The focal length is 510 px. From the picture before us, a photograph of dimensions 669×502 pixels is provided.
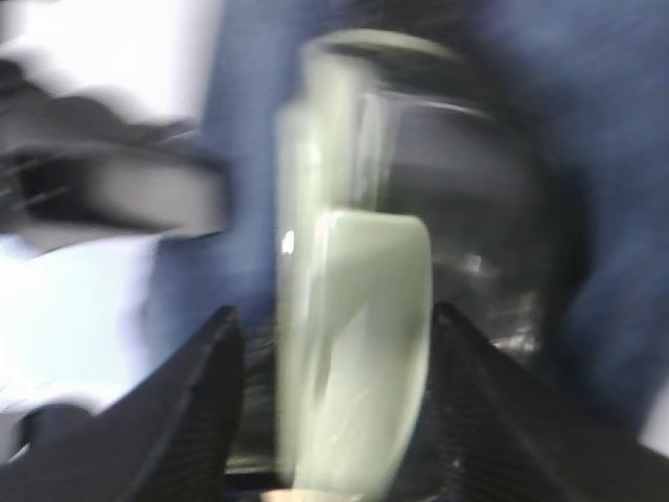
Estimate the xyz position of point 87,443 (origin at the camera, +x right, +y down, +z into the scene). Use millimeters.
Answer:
(-32, 28, 67)

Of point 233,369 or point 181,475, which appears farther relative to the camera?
point 233,369

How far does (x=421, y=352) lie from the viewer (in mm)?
119

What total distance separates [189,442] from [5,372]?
8.17 inches

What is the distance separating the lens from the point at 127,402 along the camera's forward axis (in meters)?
0.079

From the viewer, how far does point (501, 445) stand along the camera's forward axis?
0.251 feet

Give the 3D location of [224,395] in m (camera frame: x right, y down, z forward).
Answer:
(-0.023, 0.034, 0.107)

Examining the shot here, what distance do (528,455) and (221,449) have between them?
6.5 centimetres

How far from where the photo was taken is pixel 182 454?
0.082m

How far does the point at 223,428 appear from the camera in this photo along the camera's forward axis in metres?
0.108

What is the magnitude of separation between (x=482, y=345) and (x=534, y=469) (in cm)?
3.4

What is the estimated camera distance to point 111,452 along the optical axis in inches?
2.56

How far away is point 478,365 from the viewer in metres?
0.089

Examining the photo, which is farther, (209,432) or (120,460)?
(209,432)

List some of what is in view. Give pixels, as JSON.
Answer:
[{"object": "lunch box", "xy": [361, 261]}]

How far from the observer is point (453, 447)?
10.3cm
